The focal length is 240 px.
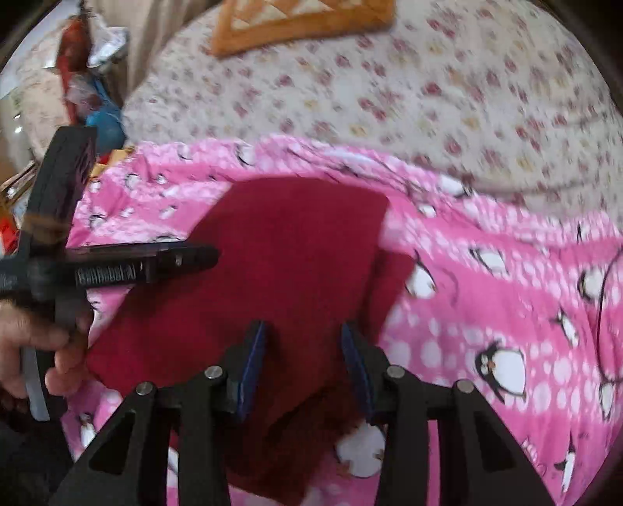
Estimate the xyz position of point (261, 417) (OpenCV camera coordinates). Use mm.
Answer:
(-18, 68, 91)

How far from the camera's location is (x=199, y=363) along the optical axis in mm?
112

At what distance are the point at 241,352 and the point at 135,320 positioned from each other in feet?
0.348

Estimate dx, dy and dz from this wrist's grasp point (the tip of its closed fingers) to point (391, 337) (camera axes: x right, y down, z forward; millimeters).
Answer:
(62, 14, 24)

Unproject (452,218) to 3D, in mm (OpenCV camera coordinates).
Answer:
(196, -61, 261)

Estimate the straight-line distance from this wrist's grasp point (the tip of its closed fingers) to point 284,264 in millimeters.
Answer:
42

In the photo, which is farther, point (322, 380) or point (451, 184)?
point (451, 184)

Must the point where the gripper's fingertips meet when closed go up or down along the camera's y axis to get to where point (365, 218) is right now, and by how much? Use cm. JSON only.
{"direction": "up", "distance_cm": 6.7}

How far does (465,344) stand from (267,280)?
0.481ft

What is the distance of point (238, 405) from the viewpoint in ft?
0.199

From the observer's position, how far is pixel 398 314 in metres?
0.168

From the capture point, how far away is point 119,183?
17.52 inches

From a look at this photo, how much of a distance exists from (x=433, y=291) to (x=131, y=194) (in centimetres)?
63.0

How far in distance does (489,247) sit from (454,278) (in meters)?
0.099

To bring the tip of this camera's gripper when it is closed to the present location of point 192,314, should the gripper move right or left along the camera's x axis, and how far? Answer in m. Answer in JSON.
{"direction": "left", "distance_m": 0.067}

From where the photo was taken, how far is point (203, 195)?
0.382 metres

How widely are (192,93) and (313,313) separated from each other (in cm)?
62.7

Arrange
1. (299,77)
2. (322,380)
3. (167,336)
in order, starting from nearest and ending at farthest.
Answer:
(322,380), (167,336), (299,77)

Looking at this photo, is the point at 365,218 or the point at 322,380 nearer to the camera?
the point at 322,380

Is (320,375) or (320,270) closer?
(320,375)

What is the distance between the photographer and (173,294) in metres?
0.145

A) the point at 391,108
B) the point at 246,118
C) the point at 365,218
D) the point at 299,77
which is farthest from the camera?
the point at 246,118

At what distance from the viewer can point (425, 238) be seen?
23.4 centimetres

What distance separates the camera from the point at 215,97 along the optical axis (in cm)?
41.5

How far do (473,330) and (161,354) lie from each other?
21.5cm

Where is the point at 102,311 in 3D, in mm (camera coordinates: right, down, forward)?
(-213, 49, 187)

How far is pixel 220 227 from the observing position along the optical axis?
186 millimetres
